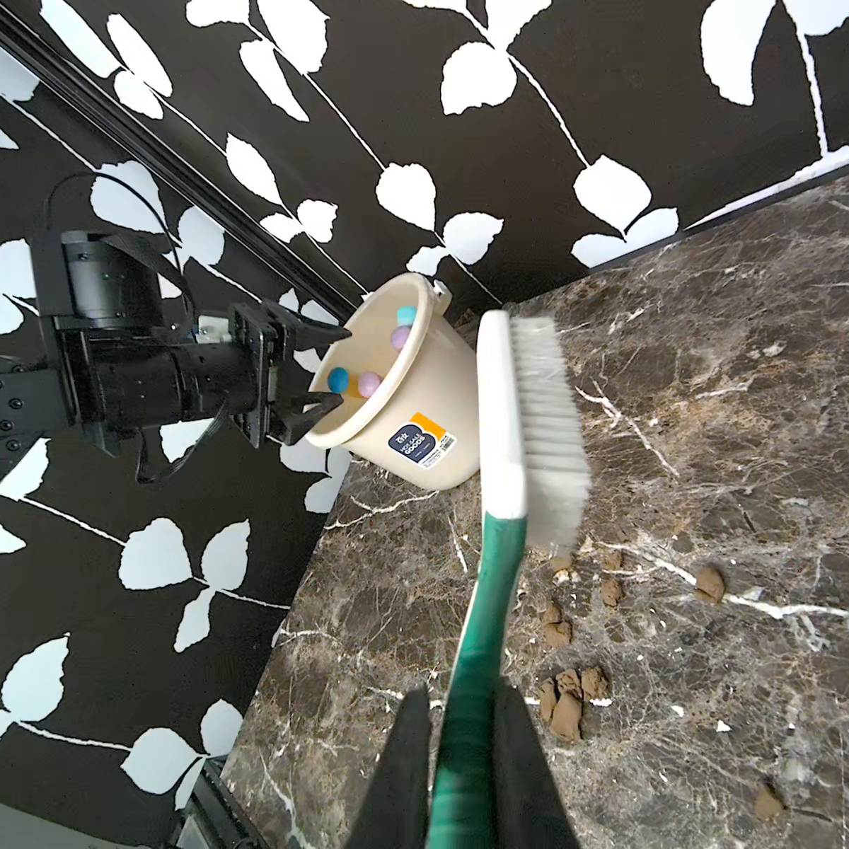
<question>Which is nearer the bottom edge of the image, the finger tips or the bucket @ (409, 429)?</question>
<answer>the finger tips</answer>
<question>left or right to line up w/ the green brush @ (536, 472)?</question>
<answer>right</answer>
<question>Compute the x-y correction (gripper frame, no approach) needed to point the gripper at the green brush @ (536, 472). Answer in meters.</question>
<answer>right by 0.020 m and up by 0.024 m</answer>
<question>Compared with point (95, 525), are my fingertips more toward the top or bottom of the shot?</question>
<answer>bottom</answer>
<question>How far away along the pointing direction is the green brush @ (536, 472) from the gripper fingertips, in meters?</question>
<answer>0.045 m</answer>
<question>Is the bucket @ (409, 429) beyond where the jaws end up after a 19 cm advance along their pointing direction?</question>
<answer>yes</answer>
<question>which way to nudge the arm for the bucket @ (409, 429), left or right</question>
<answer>left</answer>
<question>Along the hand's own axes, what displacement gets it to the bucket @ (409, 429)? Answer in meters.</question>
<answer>left by 0.054 m, down by 0.130 m and forward by 0.389 m</answer>
